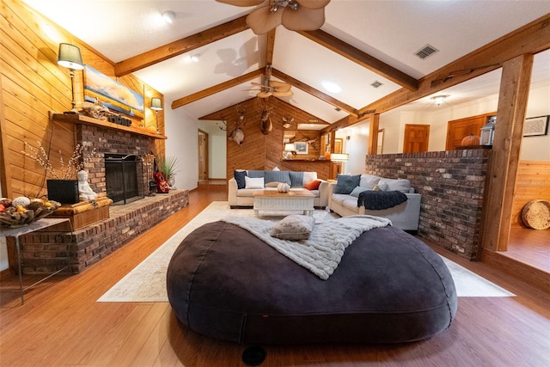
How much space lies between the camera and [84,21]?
2520 mm

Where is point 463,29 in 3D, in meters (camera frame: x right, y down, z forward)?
(2.04, -1.67, 2.41)

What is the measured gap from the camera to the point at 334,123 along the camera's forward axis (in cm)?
745

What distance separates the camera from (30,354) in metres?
1.23

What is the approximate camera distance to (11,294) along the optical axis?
5.74 feet

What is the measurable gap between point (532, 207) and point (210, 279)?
15.3 ft

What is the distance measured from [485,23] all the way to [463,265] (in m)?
2.52

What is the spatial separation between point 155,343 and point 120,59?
12.8ft

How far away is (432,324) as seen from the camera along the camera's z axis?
131 cm

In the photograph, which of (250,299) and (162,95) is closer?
(250,299)

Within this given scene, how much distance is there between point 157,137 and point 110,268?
3.00 m

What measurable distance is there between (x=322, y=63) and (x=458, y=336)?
4.51 metres

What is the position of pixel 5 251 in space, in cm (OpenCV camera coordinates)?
(-248, 62, 205)

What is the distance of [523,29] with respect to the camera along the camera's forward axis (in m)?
2.10

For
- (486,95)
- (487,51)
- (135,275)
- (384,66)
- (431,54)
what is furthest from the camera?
(486,95)

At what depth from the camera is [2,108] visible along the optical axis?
193 cm

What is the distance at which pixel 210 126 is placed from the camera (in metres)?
8.95

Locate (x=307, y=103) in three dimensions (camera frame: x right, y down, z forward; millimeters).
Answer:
(1025, -2543, 7090)

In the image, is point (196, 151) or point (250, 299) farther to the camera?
point (196, 151)

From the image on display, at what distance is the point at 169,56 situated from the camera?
3.52 metres

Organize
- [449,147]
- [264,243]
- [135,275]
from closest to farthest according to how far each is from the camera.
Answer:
[264,243], [135,275], [449,147]

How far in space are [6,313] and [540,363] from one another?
336 centimetres

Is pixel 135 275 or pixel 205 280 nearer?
pixel 205 280
